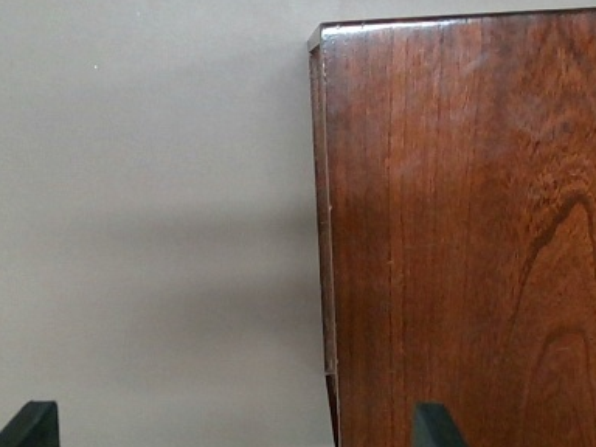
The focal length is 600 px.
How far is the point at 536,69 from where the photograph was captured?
0.361 meters

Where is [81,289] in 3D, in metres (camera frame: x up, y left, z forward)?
(-0.067, 0.220, 0.605)

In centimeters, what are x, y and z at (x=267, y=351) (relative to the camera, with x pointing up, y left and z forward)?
(-13.1, 3.2, 62.8)

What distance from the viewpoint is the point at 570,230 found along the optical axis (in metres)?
0.387

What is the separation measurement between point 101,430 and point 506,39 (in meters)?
0.551

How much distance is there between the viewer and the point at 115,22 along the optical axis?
0.541m

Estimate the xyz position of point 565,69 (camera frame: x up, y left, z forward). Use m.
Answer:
(0.093, -0.161, 0.362)

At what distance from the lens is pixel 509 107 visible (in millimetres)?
367

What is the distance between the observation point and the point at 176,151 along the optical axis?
1.881 ft

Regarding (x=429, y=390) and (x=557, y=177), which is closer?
(x=557, y=177)

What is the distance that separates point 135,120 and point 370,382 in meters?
0.327

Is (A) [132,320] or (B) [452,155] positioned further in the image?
(A) [132,320]

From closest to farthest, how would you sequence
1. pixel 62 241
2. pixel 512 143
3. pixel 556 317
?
pixel 512 143, pixel 556 317, pixel 62 241

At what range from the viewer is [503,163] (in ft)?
1.230

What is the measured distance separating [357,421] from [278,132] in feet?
0.908

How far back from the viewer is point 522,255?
15.37 inches

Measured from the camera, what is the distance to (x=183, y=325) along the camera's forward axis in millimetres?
617

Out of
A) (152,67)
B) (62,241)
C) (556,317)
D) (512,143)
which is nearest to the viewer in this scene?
(512,143)

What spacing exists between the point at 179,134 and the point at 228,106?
55 mm

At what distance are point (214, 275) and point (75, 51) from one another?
0.831 feet

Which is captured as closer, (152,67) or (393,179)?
(393,179)

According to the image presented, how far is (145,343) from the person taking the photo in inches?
24.46
